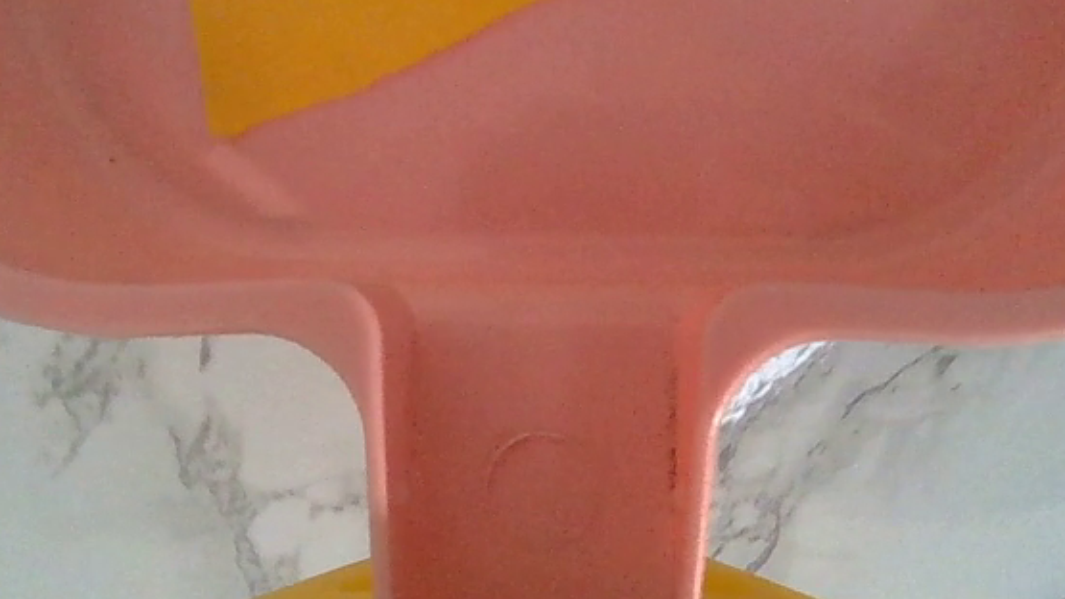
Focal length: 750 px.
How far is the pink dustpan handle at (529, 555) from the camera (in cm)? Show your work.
Actual span ≈ 2.6 cm
Edges: (375, 555), (701, 555)
Span in pixels = 701 - 375 = 326 px
Distance = focal length · actual span / span in pixels = 750 · 2.6 / 326 = 6.0 cm
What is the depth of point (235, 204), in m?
0.095
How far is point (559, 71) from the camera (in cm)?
9.1
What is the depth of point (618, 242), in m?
0.093
